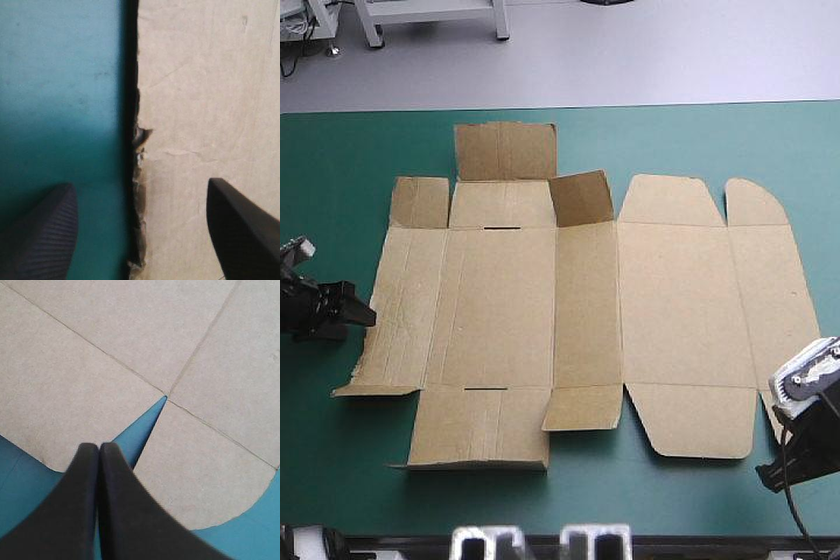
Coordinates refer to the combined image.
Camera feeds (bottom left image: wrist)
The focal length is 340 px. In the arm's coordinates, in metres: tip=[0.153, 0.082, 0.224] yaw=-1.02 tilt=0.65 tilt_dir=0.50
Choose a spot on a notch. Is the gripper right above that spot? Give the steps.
Notch: at (151, 420)
Going straight down, the gripper lands at: (88, 471)
Gap right in the picture ≈ 0.046 m
Gap up in the picture ≈ 0.037 m
Picture right, in the arm's axes = (cos(yaw), sin(yaw)) = (cos(-1.02), sin(-1.02)) = (0.523, -0.852)
Picture up, in the arm's axes = (-sin(yaw), cos(yaw)) = (0.852, 0.523)
Move = gap right × picture right + gap up × picture up = 0.046 × (0.523, -0.852) + 0.037 × (0.852, 0.523) = (0.056, -0.020) m
Goal = tip + move = (0.153, 0.082) + (0.056, -0.020) = (0.209, 0.062) m
Length of the move = √(0.056² + (-0.020)²) = 0.059 m
Lined up (within 0.02 m)? 0.059 ≥ 0.02, so no
